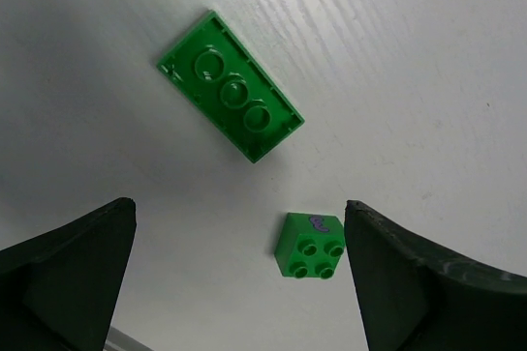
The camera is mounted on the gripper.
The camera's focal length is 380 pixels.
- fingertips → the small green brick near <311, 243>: 7 cm
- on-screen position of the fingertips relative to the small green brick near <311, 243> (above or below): above
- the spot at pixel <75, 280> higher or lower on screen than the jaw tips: lower
